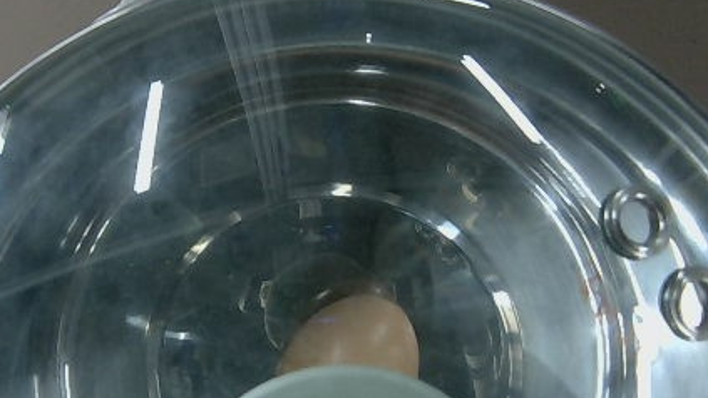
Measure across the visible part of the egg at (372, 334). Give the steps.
True size ~ 4.0 cm
Endpoints: (296, 333), (416, 336)
Apparent size = sqrt((416 - 296)**2 + (336 - 333)**2) = 120 px
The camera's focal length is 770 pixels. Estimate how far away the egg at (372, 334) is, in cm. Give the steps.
Depth = focal length * true size / apparent size = 770 * 4.0 / 120 = 25.7 cm
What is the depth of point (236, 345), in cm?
27.3
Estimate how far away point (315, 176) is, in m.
0.26
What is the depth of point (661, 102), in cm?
18.2
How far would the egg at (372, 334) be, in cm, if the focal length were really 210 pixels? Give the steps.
Depth = focal length * true size / apparent size = 210 * 4.0 / 120 = 7.0 cm
